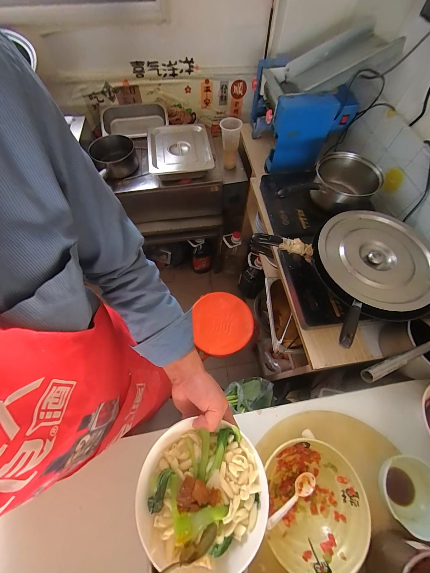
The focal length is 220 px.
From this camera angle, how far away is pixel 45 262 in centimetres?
18.6

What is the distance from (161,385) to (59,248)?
461mm

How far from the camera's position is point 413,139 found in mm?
613

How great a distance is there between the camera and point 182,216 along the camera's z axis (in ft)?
3.474

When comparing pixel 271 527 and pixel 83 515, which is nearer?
pixel 271 527

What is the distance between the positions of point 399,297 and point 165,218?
91.5cm

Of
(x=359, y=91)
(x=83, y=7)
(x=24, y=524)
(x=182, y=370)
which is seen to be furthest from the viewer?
(x=83, y=7)

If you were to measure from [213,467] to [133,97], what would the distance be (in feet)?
4.400

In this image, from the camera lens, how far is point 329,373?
794 millimetres

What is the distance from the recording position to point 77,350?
24.3 centimetres

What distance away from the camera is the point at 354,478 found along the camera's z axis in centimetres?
40.7

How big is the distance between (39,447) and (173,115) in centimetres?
129.6

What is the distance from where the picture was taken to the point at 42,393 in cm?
21.4

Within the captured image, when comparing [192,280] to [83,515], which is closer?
[83,515]

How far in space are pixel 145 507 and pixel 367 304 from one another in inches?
21.40

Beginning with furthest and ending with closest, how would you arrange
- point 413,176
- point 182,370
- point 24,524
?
point 413,176 > point 24,524 > point 182,370

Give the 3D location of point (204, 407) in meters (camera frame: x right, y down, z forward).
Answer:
(-0.016, 0.178, 0.327)

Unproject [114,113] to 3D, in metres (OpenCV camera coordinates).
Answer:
(-0.458, -0.788, 1.015)

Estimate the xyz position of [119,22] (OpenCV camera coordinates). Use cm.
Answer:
(-36.1, -99.7, 83.9)

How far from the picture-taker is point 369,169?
654 mm

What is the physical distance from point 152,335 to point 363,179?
75.2cm

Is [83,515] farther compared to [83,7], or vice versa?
[83,7]

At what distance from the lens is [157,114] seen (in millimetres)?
1036
